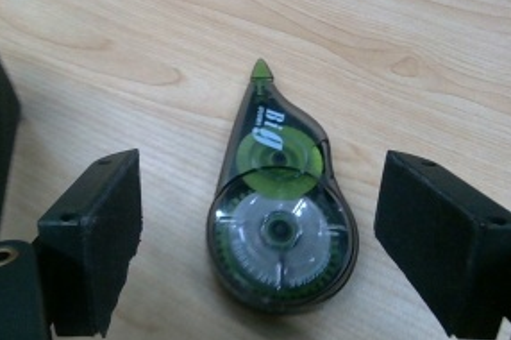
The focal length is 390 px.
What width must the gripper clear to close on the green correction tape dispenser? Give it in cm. 4.5cm
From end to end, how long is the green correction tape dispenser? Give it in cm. 7.6cm
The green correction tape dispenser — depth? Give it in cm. 12.5cm
